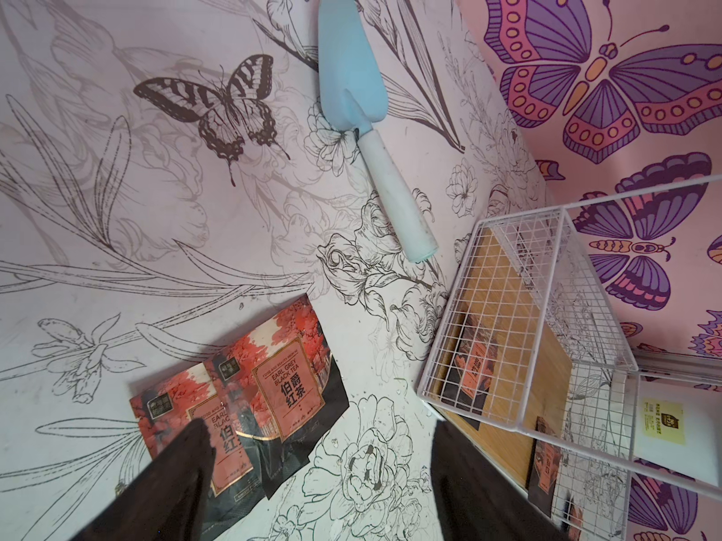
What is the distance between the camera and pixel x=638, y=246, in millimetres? 571
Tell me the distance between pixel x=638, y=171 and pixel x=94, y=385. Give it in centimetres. 63
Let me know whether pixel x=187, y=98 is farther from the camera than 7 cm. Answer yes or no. yes
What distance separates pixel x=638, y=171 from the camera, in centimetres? 46
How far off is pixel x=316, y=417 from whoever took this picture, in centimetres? 20
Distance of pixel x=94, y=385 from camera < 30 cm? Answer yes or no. yes
